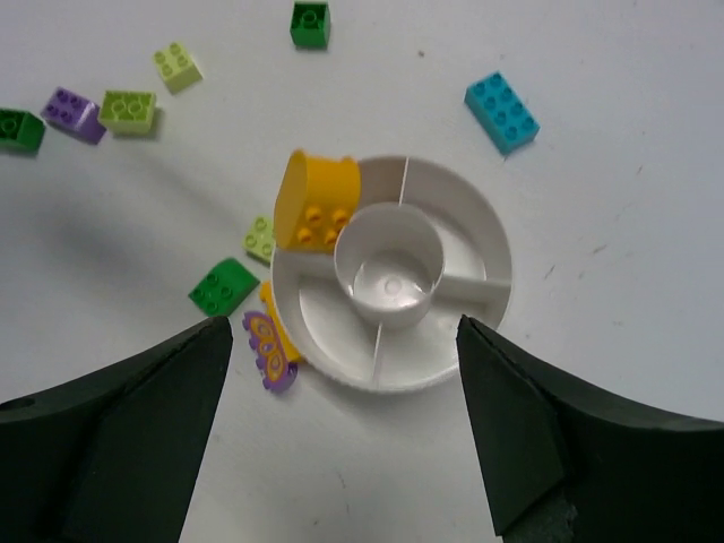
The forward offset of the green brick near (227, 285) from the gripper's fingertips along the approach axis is 13.7 centimetres.
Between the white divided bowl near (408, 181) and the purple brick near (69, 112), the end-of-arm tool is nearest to the white divided bowl.
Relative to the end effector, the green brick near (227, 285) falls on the left.
